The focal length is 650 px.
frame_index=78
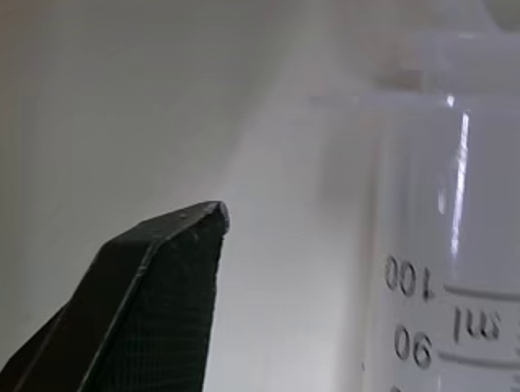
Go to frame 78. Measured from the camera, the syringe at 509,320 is 10 cm away.
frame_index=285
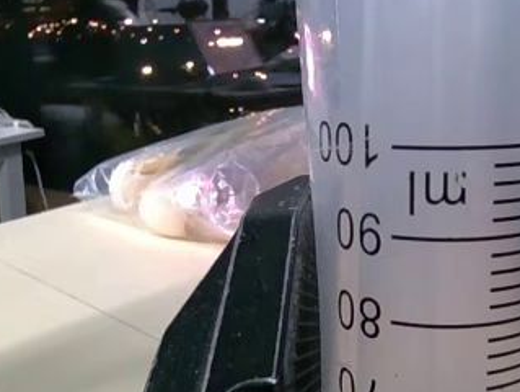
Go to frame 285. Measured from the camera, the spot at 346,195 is 7 cm away.
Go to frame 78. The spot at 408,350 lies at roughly 11 cm from the camera.
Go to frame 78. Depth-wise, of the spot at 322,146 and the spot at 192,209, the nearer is the spot at 192,209.
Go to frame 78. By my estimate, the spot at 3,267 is 12 cm from the camera.
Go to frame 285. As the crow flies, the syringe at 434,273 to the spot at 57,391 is 35 cm.
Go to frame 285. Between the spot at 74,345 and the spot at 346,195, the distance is 40 cm.
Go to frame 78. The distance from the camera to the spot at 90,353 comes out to 6 cm.
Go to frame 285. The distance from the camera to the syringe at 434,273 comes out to 7 cm.
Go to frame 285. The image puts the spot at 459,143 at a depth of 7 cm.
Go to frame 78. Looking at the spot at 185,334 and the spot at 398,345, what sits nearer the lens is the spot at 185,334.
